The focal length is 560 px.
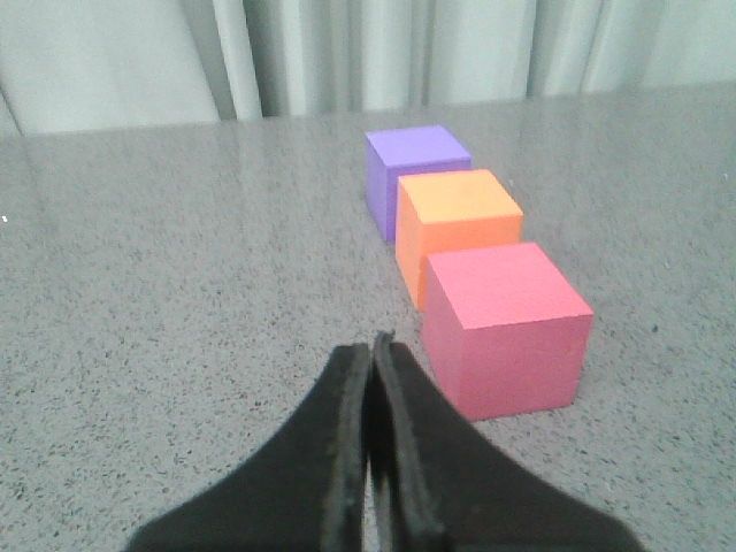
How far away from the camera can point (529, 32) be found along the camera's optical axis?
61.4cm

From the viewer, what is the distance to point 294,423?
8.3 centimetres

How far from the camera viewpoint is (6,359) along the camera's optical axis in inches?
12.07

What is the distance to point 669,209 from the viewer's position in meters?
0.431

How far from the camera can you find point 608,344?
0.310m

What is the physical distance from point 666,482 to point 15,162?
555mm

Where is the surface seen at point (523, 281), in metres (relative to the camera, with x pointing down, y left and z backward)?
(0.014, -0.073, -0.264)

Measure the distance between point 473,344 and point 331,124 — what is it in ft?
1.302

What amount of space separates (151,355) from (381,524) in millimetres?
246

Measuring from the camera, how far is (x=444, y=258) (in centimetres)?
28.1

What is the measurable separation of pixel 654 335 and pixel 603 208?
145 mm

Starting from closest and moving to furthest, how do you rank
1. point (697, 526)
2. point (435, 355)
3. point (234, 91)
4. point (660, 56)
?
1. point (697, 526)
2. point (435, 355)
3. point (234, 91)
4. point (660, 56)

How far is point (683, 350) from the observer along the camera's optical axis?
1.002ft

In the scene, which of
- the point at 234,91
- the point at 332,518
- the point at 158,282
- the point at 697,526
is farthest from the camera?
the point at 234,91

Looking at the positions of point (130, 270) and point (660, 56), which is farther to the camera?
point (660, 56)

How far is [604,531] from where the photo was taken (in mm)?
57

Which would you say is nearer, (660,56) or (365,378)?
(365,378)

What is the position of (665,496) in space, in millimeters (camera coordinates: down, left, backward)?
(101, -122, -233)

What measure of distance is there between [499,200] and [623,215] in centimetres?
15.5

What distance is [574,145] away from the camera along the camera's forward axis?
1.756 feet

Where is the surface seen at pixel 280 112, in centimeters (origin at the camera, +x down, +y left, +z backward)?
(-15.3, 9.8, -62.4)

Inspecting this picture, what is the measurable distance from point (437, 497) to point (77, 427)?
0.842 ft
